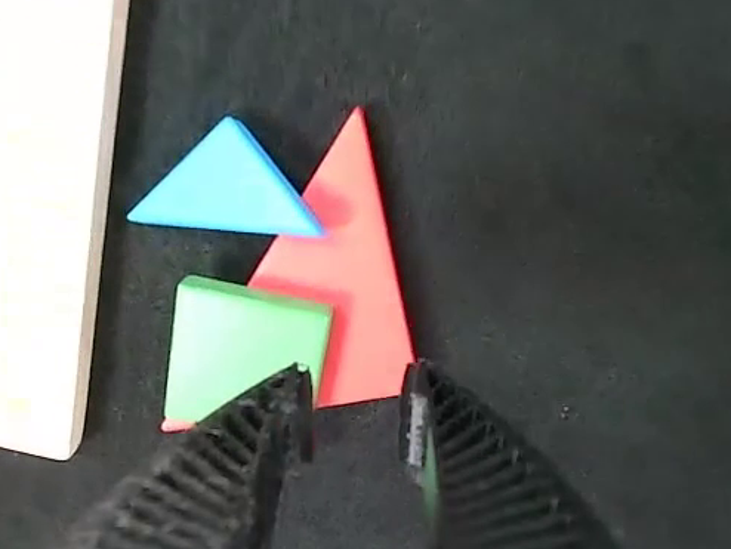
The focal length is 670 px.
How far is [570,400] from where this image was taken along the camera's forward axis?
17.3 cm

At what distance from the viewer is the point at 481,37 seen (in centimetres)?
14.6

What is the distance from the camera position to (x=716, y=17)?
0.14 metres

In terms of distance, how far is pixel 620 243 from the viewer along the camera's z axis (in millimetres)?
160

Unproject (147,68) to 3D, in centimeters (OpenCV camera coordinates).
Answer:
(-4.8, -4.5, 15.1)

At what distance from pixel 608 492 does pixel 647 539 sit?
0.068ft

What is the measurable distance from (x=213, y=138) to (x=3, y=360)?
0.270ft

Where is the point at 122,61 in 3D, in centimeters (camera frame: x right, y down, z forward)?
(-5.4, -4.7, 15.1)

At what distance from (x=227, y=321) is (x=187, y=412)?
27mm

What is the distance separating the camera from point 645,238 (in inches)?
6.26

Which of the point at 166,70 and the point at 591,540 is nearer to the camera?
the point at 591,540

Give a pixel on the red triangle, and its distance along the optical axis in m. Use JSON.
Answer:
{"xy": [360, 281], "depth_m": 0.162}

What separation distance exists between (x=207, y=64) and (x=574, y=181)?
0.09 metres

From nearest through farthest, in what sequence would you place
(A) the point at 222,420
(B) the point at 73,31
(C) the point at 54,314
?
(A) the point at 222,420, (B) the point at 73,31, (C) the point at 54,314

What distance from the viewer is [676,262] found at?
0.16 metres

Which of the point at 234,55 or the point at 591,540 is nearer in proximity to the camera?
the point at 591,540

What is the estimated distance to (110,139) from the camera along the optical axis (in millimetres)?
155

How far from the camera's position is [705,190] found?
0.15m
